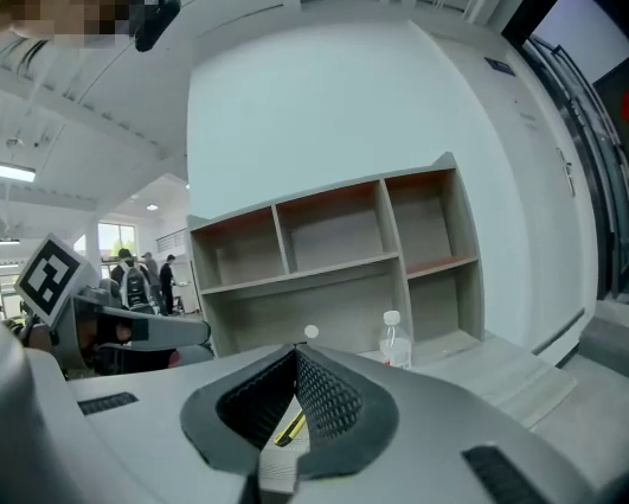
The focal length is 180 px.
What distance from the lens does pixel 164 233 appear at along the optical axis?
3808mm

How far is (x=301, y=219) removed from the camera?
0.605 metres

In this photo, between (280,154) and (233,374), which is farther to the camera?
(280,154)

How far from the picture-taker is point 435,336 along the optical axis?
0.558 m

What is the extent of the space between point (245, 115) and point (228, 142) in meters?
0.145

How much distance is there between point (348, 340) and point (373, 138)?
737mm

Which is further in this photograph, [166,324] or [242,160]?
[242,160]

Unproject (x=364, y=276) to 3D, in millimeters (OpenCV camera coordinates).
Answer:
(166, 83, 584)

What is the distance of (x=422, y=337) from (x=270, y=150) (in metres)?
0.890

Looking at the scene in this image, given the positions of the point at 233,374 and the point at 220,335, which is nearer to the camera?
the point at 233,374

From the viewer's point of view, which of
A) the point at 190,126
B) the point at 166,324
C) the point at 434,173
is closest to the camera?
the point at 166,324

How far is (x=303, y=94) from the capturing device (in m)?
0.598

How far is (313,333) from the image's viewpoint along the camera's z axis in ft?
1.983

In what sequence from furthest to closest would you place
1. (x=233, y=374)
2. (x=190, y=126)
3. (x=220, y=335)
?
(x=190, y=126)
(x=220, y=335)
(x=233, y=374)

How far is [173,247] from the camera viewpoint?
12.470ft

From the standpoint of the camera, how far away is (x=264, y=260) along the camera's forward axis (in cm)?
61.8

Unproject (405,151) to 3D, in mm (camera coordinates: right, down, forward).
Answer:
(338, -365, 571)

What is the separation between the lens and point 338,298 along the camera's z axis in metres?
0.597

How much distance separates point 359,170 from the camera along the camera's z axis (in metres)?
0.585

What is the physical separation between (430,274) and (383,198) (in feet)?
1.050

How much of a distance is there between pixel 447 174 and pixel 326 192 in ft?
1.295

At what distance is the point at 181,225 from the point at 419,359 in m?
5.043

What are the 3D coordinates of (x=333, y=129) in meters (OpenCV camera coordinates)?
(0.078, -0.454, 0.591)
